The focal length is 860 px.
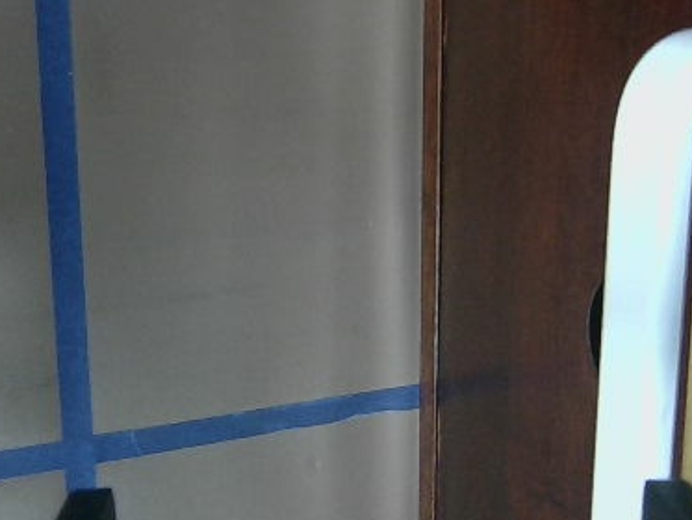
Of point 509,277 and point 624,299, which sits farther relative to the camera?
point 509,277

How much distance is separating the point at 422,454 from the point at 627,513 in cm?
17.1

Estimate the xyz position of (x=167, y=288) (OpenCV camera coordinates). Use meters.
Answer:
(-0.060, 0.010, 0.287)

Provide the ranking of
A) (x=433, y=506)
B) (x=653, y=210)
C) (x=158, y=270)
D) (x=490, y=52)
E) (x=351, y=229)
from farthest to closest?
1. (x=433, y=506)
2. (x=351, y=229)
3. (x=158, y=270)
4. (x=490, y=52)
5. (x=653, y=210)

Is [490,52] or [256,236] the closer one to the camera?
[490,52]

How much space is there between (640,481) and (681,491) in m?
0.03

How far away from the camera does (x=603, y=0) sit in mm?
215

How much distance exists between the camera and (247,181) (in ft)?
0.95

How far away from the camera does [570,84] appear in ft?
0.76

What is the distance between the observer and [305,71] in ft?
0.95

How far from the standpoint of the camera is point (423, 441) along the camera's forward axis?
335mm

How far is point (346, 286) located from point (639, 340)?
0.528 feet

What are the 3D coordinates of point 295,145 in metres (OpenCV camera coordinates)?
(-0.017, -0.039, 0.294)

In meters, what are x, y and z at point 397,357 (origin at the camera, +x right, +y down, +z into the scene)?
(0.019, 0.037, 0.330)

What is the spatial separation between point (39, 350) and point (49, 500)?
52 millimetres

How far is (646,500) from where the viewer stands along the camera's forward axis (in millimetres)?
148

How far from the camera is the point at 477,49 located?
271 millimetres

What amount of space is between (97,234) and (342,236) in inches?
3.39

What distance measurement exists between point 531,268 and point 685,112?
0.372 ft

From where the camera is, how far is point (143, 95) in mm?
269

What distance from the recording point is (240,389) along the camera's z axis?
0.31m

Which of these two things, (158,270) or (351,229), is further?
(351,229)

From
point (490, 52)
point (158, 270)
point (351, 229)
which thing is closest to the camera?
point (490, 52)
